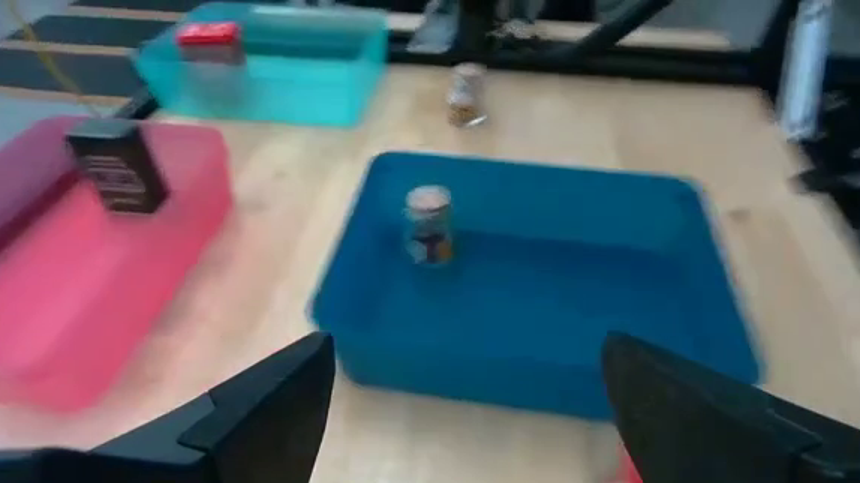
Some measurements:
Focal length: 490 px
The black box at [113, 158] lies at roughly 40 cm from the camera.
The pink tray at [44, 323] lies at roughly 36 cm from the camera.
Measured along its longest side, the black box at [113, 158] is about 8 cm.
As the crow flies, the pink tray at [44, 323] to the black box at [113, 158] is 14 cm.
